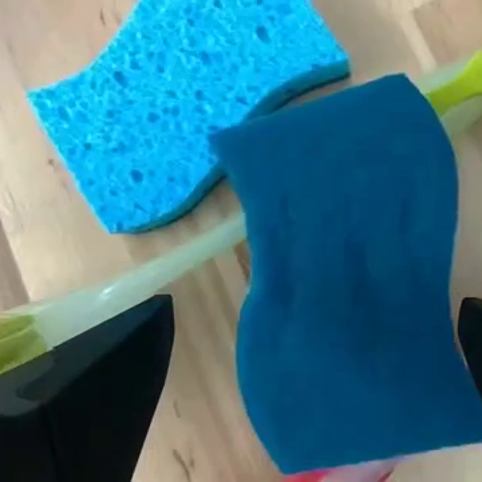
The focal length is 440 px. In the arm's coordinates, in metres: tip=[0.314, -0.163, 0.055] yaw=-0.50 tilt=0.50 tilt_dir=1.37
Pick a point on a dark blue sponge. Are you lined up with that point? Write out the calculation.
Dark blue sponge: at (356, 269)
Where the gripper would land: (328, 319)
Error right in the image: about 0.008 m
Error up in the image: about 0.014 m
Image right, in the arm's axes = (cos(yaw), sin(yaw)) = (cos(-0.50), sin(-0.50)) = (0.878, -0.479)
Image up, in the arm's axes = (-sin(yaw), cos(yaw)) = (0.479, 0.878)
Move = error right * image right + error up * image up = 0.008 * (0.878, -0.479) + 0.014 * (0.479, 0.878) = (0.014, 0.008) m
Target = tip + move = (0.314, -0.163) + (0.014, 0.008) = (0.328, -0.155) m
Distance to move = sqrt(0.014^2 + 0.008^2) = 0.016 m
Lined up (within 0.02 m)? 0.016 < 0.02, so yes
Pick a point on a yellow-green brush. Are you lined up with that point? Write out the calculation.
Yellow-green brush: at (164, 273)
Where the gripper would land: (328, 319)
Error right in the image: about -0.060 m
Error up in the image: about 0.014 m
Image right, in the arm's axes = (cos(yaw), sin(yaw)) = (cos(-0.50), sin(-0.50)) = (0.878, -0.479)
Image up, in the arm's axes = (-sin(yaw), cos(yaw)) = (0.479, 0.878)
Move = error right * image right + error up * image up = -0.060 * (0.878, -0.479) + 0.014 * (0.479, 0.878) = (-0.046, 0.041) m
Target = tip + move = (0.314, -0.163) + (-0.046, 0.041) = (0.268, -0.122) m
Distance to move = sqrt((-0.046)^2 + 0.041^2) = 0.062 m
Lined up (within 0.02 m)? 0.062 >= 0.02, so no
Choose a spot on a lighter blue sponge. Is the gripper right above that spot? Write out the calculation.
Lighter blue sponge: at (190, 94)
Where the gripper would land: (328, 319)
Error right in the image: about -0.047 m
Error up in the image: about 0.076 m
Image right, in the arm's axes = (cos(yaw), sin(yaw)) = (cos(-0.50), sin(-0.50)) = (0.878, -0.479)
Image up, in the arm's axes = (-sin(yaw), cos(yaw)) = (0.479, 0.878)
Move = error right * image right + error up * image up = -0.047 * (0.878, -0.479) + 0.076 * (0.479, 0.878) = (-0.005, 0.089) m
Target = tip + move = (0.314, -0.163) + (-0.005, 0.089) = (0.309, -0.074) m
Distance to move = sqrt((-0.005)^2 + 0.089^2) = 0.089 m
Lined up (within 0.02 m)? 0.089 >= 0.02, so no
